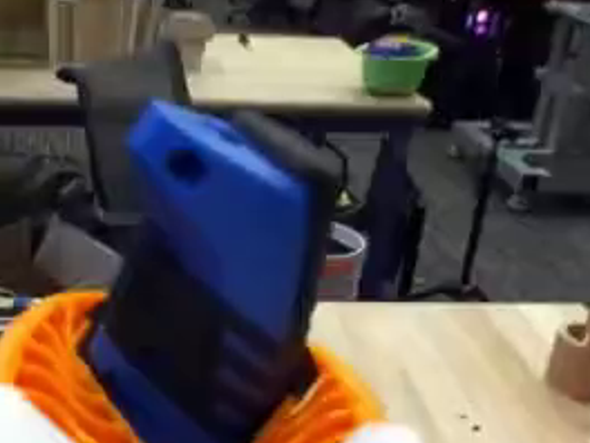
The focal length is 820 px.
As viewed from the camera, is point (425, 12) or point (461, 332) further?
point (425, 12)

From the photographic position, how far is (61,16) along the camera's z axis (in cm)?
254.3

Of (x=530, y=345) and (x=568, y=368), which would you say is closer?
(x=568, y=368)

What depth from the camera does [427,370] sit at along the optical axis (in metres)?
0.871

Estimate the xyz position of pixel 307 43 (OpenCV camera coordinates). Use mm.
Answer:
(42, -747, 3544)

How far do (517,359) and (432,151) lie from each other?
12.823ft

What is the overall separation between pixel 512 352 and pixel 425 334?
9.3 centimetres

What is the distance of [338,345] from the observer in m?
0.892

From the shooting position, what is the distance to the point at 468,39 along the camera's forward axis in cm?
484.1

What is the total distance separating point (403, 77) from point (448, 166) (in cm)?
185.1

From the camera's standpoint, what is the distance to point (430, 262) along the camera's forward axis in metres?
3.352

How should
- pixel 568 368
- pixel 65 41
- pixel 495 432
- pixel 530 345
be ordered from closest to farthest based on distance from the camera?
pixel 495 432, pixel 568 368, pixel 530 345, pixel 65 41

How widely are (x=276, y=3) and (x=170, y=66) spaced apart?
3.510 meters

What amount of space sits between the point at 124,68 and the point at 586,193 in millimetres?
2893

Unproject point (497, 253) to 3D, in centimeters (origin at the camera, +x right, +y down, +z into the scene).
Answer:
(83.2, 14.1, 356.5)

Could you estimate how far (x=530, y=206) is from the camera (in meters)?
4.179

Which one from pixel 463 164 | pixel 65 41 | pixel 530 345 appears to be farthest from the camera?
pixel 463 164

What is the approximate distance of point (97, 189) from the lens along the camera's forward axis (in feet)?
5.591

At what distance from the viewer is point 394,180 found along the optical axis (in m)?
2.706

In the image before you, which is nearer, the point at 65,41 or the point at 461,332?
the point at 461,332

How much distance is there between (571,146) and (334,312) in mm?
3587

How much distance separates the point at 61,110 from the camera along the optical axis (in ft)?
6.910

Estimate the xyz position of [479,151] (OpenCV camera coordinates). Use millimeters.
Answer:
(954, -365, 4522)
